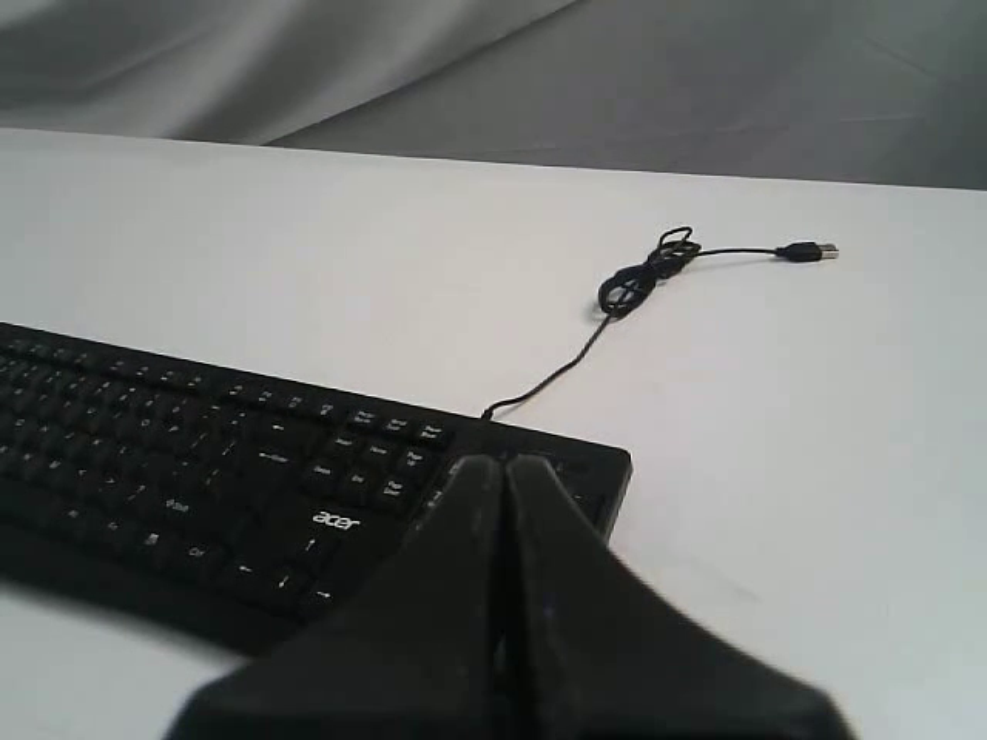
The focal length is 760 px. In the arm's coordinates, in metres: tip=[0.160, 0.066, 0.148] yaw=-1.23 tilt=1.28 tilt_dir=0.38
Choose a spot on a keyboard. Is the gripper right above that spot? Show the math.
Keyboard: pixel (233, 464)
Spot straight below the gripper: below the image
Gap right in the image ≈ -0.140 m
Gap up in the image ≈ 0.181 m
Image right, in the arm's axes = (cos(yaw), sin(yaw)) = (cos(-1.23), sin(-1.23)) = (0.334, -0.942)
Image up, in the arm's axes = (-sin(yaw), cos(yaw)) = (0.942, 0.334)
Move = gap right × image right + gap up × image up = -0.140 × (0.334, -0.942) + 0.181 × (0.942, 0.334) = (0.124, 0.192) m
New position = tip + move = (0.160, 0.066) + (0.124, 0.192) = (0.284, 0.258) m
Length of the move = √(0.124² + 0.192²) = 0.229 m
Lined up (within 0.02 m)? 0.229 ≥ 0.02, so no
